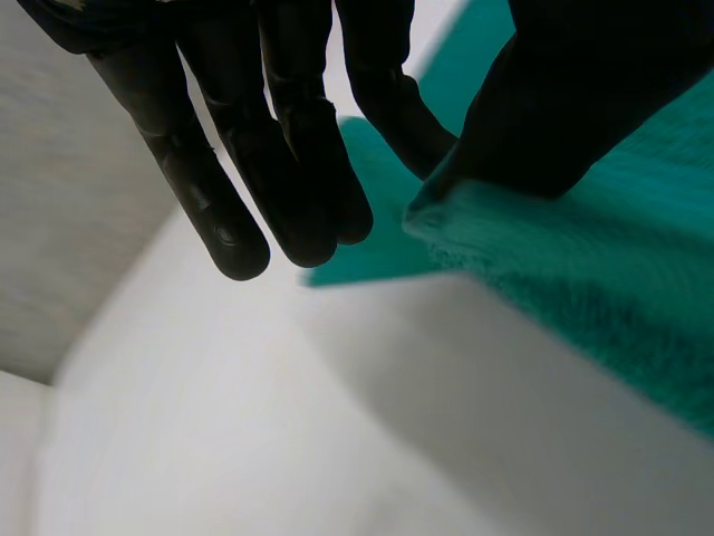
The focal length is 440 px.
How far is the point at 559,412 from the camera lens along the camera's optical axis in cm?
18.2

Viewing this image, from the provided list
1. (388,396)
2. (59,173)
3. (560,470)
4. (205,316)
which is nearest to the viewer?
(560,470)

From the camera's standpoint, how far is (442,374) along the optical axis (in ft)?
0.701

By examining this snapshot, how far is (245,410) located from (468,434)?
0.485 feet

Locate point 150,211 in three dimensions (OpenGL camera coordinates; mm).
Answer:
(-300, 87, -629)

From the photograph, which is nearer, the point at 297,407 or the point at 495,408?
the point at 495,408

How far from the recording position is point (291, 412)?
9.88 inches

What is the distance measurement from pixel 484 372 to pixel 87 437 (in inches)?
15.95

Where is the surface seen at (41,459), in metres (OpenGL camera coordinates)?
(-0.354, -0.210, -0.486)

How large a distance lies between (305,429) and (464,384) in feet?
0.299

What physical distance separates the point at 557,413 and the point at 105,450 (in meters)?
0.373

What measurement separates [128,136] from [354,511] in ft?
1.890

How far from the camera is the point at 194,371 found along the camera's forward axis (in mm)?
341

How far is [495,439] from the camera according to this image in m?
0.188

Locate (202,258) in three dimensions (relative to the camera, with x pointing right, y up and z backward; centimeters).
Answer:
(-16.8, 1.4, -47.2)

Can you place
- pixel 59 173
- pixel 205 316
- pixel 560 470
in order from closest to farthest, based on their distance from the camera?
1. pixel 560 470
2. pixel 205 316
3. pixel 59 173

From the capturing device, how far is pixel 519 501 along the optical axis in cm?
17.1

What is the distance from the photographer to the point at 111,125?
22.55 inches

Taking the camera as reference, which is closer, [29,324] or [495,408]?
[495,408]

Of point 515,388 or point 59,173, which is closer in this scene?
point 515,388

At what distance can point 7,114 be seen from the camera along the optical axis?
515mm

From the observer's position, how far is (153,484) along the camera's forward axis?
0.999ft

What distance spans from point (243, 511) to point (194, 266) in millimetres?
299
